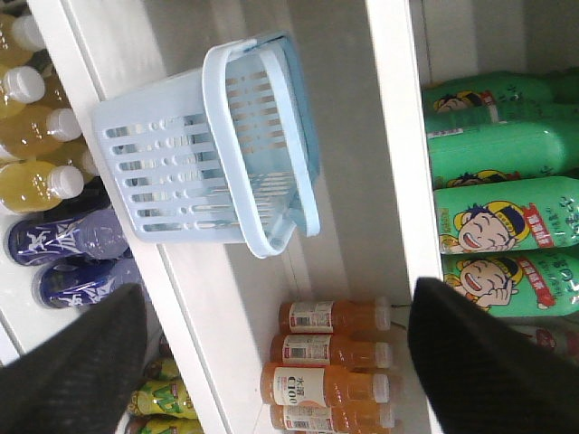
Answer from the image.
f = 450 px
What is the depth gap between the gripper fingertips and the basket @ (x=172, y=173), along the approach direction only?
Around 289 mm.
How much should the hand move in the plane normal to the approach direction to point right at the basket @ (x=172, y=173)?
Left: 92 mm, down: 57 mm.
